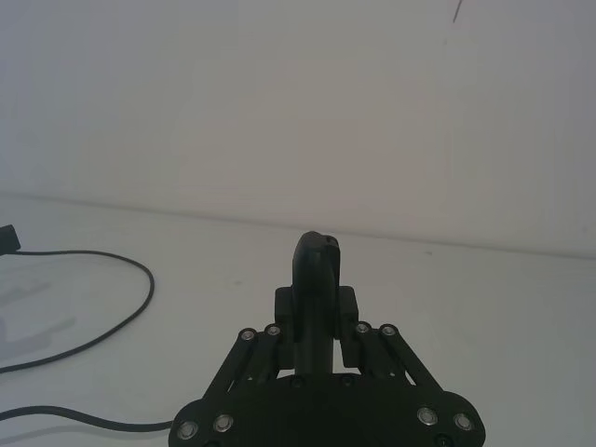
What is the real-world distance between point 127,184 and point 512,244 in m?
0.62

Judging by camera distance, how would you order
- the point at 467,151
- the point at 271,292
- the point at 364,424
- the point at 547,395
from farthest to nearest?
1. the point at 467,151
2. the point at 271,292
3. the point at 547,395
4. the point at 364,424

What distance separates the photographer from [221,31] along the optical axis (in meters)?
0.48

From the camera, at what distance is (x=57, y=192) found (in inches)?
24.61

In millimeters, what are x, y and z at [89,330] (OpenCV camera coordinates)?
(-201, 102, 348)

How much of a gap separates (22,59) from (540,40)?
2.290ft

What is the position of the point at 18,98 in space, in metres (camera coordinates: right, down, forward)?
(-0.430, -0.191, 0.553)

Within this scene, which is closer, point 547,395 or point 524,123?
point 547,395

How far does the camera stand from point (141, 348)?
0.33m

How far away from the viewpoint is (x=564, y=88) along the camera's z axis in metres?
0.46

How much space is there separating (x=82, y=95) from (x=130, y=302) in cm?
34.8

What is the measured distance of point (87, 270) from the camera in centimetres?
42.7

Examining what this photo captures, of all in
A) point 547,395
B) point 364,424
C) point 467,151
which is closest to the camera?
point 364,424

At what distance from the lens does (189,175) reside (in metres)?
0.58

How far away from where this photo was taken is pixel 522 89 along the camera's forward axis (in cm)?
46.6

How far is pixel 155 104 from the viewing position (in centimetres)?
53.2

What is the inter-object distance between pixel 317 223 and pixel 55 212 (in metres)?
0.41

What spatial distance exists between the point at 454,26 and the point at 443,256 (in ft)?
0.95

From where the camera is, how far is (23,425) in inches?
10.51

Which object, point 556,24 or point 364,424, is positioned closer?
point 364,424

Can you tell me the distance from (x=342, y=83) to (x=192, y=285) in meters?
0.32

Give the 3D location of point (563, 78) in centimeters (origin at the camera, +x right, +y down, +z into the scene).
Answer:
(33.2, -18.2, 45.6)

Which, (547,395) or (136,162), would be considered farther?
(136,162)
